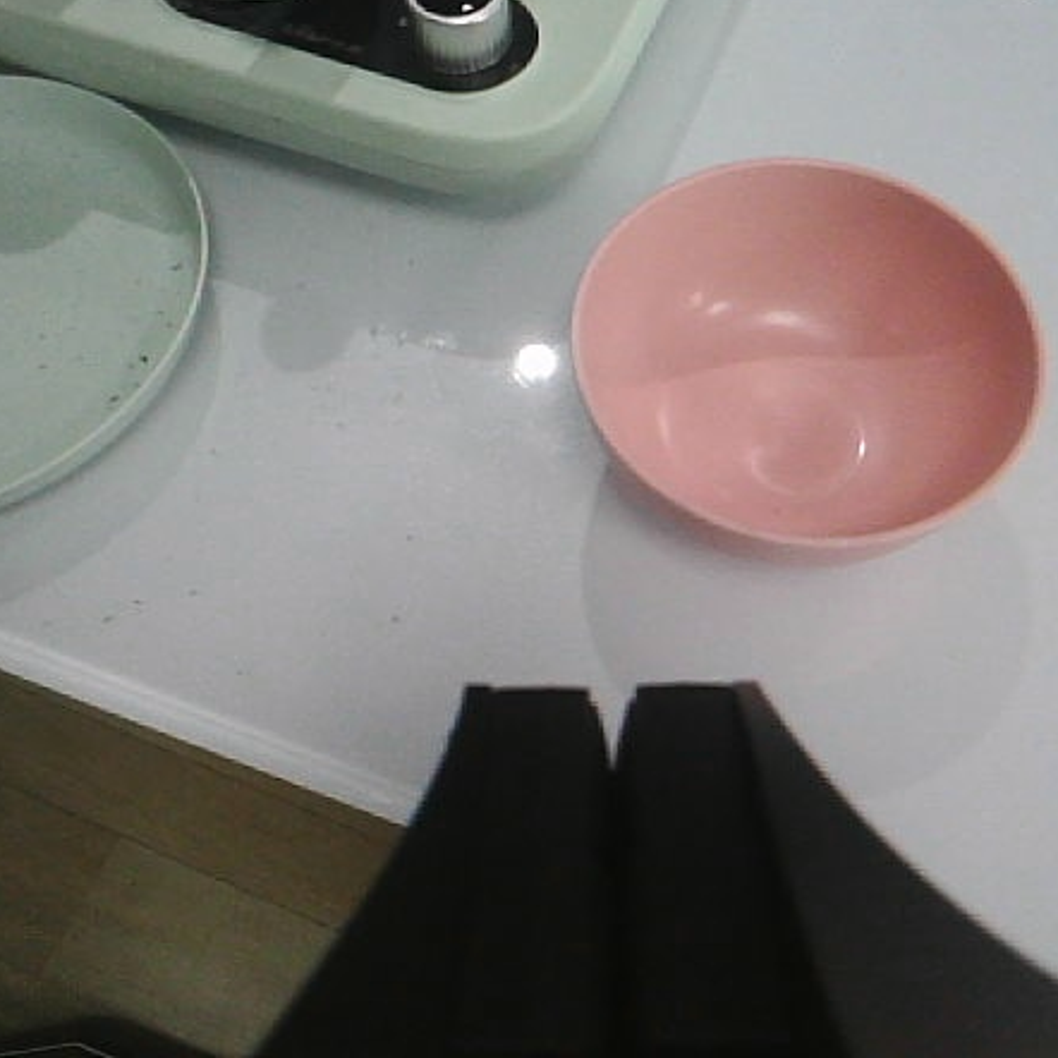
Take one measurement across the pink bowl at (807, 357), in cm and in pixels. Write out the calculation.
Actual size ~ 13.1 cm
Edge pixels: (582, 280), (1027, 428)
Size in the image = sqrt((1027 - 582)**2 + (428 - 280)**2) = 469 px
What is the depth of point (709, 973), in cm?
7.6
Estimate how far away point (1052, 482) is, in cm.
37.9
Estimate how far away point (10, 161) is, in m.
0.433
